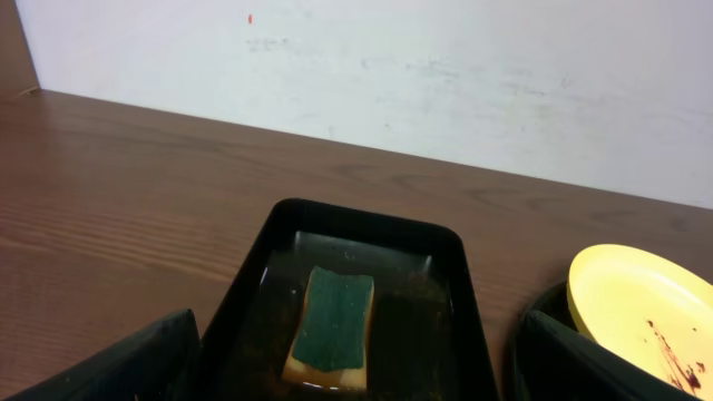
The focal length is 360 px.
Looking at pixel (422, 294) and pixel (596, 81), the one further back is pixel (596, 81).
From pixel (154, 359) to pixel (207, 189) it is 37.8 cm.
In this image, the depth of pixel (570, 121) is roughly 57.1 cm.
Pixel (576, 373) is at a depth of 7.1 cm.
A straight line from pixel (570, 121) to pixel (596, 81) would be 6.6 cm long.
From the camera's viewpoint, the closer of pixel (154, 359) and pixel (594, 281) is pixel (154, 359).
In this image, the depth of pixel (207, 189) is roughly 42.6 cm.
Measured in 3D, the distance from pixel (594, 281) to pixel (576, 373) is 35.2 cm.
